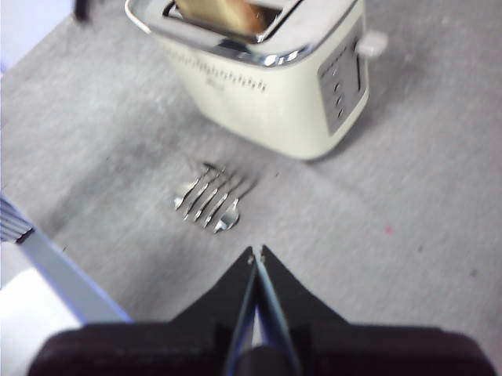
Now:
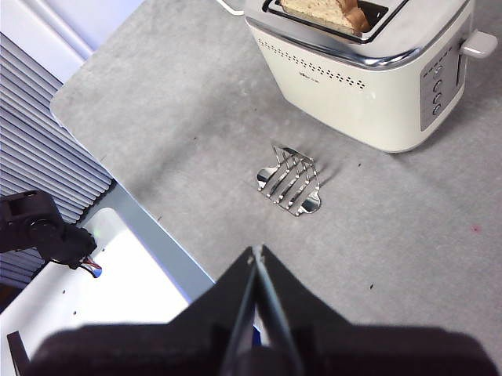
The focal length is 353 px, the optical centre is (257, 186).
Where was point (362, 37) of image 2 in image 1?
[258, 37]
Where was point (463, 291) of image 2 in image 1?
[380, 294]
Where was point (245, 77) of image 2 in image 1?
[163, 94]
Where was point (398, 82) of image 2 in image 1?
[296, 82]
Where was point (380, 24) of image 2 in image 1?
[275, 24]
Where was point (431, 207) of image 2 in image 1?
[346, 212]
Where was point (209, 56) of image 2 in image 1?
[125, 75]
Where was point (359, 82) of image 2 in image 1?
[260, 84]
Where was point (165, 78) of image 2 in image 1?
[77, 99]
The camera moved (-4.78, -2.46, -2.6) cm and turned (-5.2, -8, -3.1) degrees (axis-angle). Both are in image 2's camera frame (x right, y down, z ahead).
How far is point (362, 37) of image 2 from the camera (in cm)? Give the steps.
Same point in image 1: (258, 37)
Lens distortion: small
With the camera's turn undone = (258, 37) rotated by (5.2, 8, 3.1) degrees = (318, -3)
Parallax in x = 318 - 362 = -44 px
Pixels from centre = 318 - 257 = 61 px
Depth = (focal length * move right - pixels from centre * move ahead) / parallax = (353 * (-4.78) - 61 * (-2.6)) / (-44) = (-1687.34 - (-158.6)) / (-44) = -1528.74 / (-44) = 34.7 cm
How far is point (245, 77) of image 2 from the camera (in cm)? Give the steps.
Same point in image 1: (163, 94)
Lens distortion: small
With the camera's turn undone = (163, 94) rotated by (5.2, 8, 3.1) degrees = (218, 58)
Parallax in x = 218 - 245 = -27 px
Pixels from centre = 218 - 257 = -39 px
Depth = (focal length * move right - pixels from centre * move ahead) / parallax = (353 * (-4.78) - (-39) * (-2.6)) / (-27) = (-1687.34 - 101.4) / (-27) = -1788.74 / (-27) = 66.2 cm
